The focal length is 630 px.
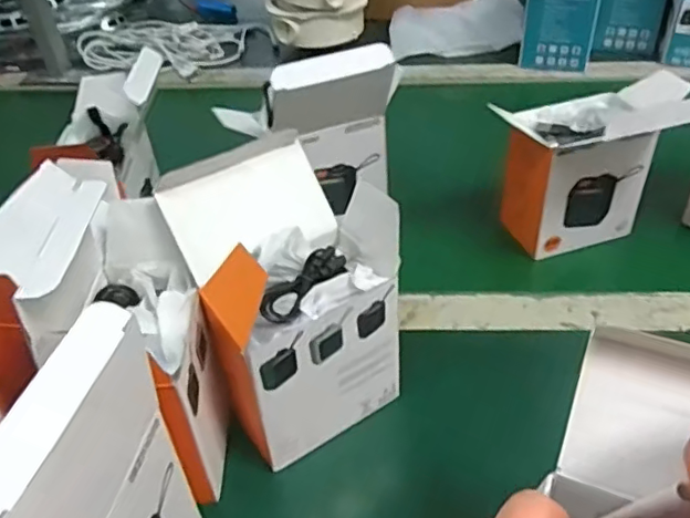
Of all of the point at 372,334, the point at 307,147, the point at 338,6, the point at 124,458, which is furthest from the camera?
the point at 338,6

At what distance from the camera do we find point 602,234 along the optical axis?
54.3 cm

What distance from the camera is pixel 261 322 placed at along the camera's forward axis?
1.126 ft

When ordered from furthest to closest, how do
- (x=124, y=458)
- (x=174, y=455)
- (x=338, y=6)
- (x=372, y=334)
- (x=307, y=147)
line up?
1. (x=338, y=6)
2. (x=307, y=147)
3. (x=372, y=334)
4. (x=174, y=455)
5. (x=124, y=458)

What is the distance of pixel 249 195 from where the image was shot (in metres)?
0.384

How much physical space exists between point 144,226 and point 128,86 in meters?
0.123

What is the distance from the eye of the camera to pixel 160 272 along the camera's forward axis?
38.4 cm

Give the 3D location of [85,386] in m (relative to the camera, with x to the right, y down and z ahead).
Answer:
(-0.094, 0.047, 0.235)

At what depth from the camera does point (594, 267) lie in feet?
1.920

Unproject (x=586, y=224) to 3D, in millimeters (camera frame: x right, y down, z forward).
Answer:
(205, -30, 528)

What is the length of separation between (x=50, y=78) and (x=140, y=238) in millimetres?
612

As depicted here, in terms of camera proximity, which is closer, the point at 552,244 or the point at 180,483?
the point at 180,483

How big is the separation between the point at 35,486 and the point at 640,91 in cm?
51.4

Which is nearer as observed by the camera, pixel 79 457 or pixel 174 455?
pixel 79 457

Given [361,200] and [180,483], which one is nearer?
[180,483]

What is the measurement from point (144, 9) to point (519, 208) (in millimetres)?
832

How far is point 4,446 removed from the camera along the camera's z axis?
207 millimetres

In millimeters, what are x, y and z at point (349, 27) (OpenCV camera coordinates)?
(7, -320, 872)

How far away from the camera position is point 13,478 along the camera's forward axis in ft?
0.668

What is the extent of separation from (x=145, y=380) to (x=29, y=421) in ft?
0.234

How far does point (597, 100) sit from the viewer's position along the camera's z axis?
52.2 centimetres

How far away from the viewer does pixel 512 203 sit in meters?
0.541

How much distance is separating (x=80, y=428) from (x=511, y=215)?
41.0 cm
